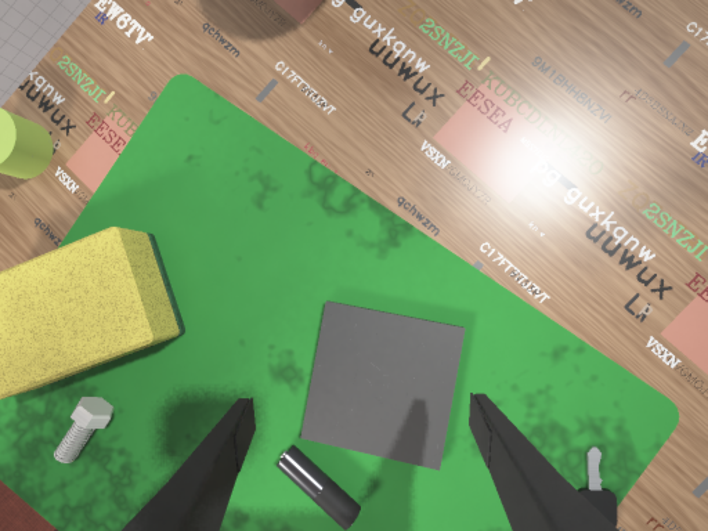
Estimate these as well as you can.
how far do my fingers have to go to hit the bolt at pixel (x=83, y=426), each way -> Head 154mm to the left, 44mm down and 49mm forward.
Relative to the gripper's current aim, how far over and up or down is the battery at pixel (x=318, y=487)? -> Approximately 22mm to the left and 69mm down.
lateral delta fingertips to the cylinder at pixel (x=22, y=147) -> That's 196mm to the left.
Vertical offset of the cylinder at pixel (x=22, y=147) w.r.t. gripper axis, end-effector frame. -> 107mm up relative to the gripper axis.
pointing line of jaws within 9.4mm of the tile at pixel (x=383, y=383)
Yes or no? -> no
